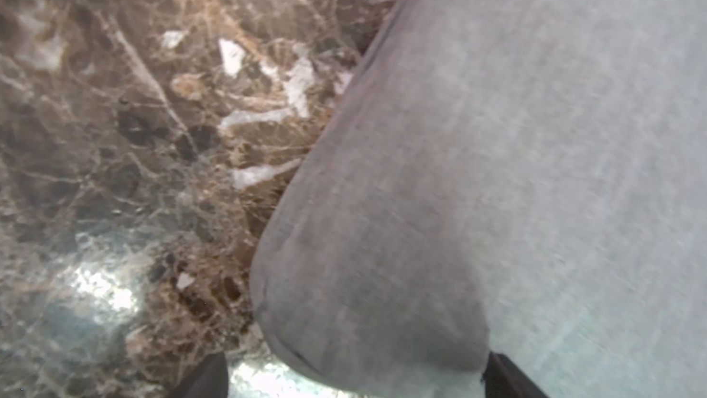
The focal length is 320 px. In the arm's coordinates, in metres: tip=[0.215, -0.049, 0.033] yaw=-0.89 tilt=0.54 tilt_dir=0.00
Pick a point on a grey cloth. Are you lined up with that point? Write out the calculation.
Grey cloth: pixel (571, 115)
Where the gripper would land: (330, 328)
Error right in the image ~ 0.071 m
Error up in the image ~ 0.071 m
Image right, in the arm's axes = (cos(yaw), sin(yaw)) = (cos(-0.89), sin(-0.89)) = (0.629, -0.777)
Image up, in the arm's axes = (-sin(yaw), cos(yaw)) = (0.777, 0.629)
Move = error right * image right + error up * image up = 0.071 * (0.629, -0.777) + 0.071 * (0.777, 0.629) = (0.100, -0.011) m
Target = tip + move = (0.215, -0.049) + (0.100, -0.011) = (0.315, -0.060) m
Length of the move = sqrt(0.100**2 + (-0.011)**2) = 0.101 m
Lined up (within 0.02 m)? 0.101 >= 0.02, so no
